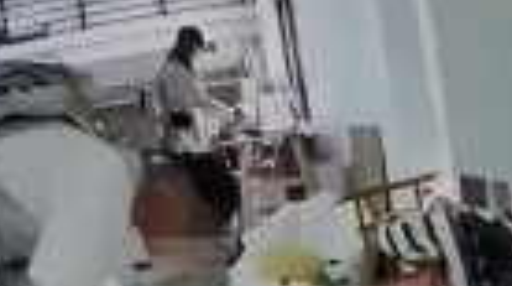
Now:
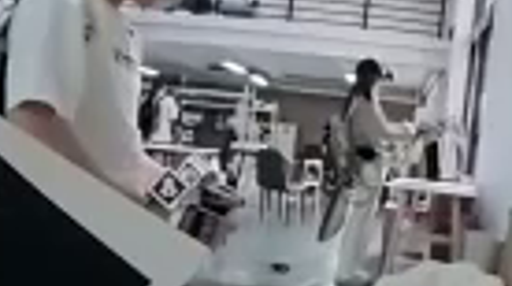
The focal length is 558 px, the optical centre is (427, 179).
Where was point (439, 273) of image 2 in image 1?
[298, 211]
